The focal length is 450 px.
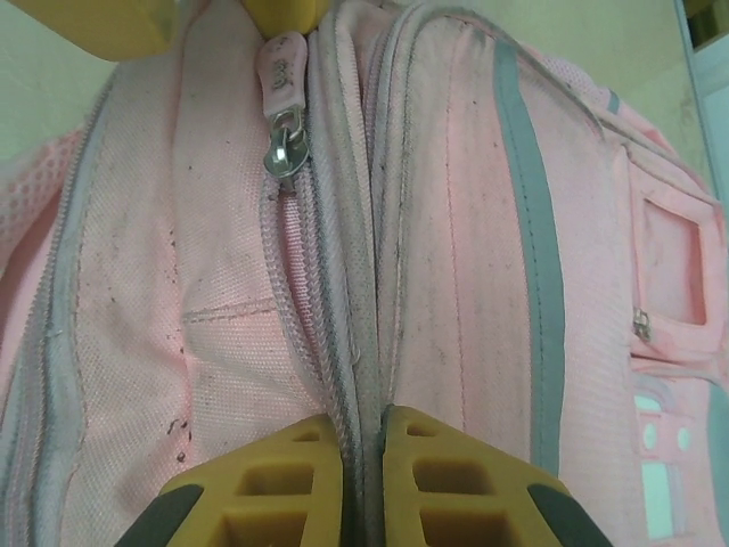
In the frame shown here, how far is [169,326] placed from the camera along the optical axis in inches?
4.07

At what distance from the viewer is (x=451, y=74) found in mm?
140

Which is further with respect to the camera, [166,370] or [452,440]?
[166,370]

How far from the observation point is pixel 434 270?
0.125 meters

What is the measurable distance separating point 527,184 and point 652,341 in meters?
0.156

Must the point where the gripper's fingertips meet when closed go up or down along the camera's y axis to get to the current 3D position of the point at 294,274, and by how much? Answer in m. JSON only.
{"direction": "up", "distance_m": 0.033}

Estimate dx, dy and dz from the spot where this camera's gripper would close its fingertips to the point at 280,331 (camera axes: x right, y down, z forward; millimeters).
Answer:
(-18, -21, 1)

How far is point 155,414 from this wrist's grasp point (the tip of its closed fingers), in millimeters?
46

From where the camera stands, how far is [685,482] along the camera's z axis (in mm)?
249

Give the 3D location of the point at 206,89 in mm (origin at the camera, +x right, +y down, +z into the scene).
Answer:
(-39, -45, 112)

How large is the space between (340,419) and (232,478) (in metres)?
0.023

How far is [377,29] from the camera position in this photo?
0.126 meters

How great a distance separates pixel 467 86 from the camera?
144 mm

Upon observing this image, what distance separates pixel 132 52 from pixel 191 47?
0.046 meters

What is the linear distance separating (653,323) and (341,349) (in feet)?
0.739

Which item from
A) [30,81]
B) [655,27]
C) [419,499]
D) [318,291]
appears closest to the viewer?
[419,499]

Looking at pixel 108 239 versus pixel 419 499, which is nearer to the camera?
pixel 419 499

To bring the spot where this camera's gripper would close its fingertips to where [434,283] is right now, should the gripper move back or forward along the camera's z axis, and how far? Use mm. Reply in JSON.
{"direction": "forward", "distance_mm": 30}

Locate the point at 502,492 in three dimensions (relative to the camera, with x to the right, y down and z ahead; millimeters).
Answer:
(19, 31, 62)

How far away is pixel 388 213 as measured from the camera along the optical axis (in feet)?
0.359

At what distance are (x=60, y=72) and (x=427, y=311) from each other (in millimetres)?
224

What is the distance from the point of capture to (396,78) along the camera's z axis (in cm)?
11.9

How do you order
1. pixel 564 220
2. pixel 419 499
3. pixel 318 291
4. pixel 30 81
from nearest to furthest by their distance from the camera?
pixel 419 499
pixel 318 291
pixel 564 220
pixel 30 81

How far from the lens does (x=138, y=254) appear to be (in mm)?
105

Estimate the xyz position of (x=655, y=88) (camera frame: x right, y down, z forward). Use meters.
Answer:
(0.302, -0.188, 0.457)

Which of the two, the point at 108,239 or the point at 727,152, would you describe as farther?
the point at 727,152

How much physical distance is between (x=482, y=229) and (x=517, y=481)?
85mm
